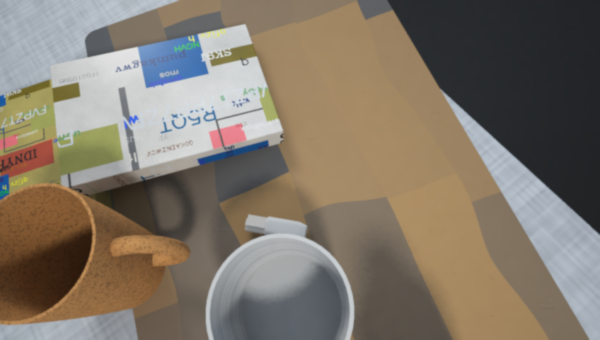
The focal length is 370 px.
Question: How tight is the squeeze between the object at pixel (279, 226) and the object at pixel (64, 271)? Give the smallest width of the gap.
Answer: 4.2 centimetres.

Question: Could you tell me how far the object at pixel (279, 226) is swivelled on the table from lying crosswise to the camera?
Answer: 11°.

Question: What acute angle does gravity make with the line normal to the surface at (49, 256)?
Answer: 86°.

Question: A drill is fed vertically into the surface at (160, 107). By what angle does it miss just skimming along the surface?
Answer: 81°.

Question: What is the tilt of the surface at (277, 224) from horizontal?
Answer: 2°.

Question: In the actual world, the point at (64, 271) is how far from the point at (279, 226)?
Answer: 15.1 centimetres.

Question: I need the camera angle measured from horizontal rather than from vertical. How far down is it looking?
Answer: 69°.

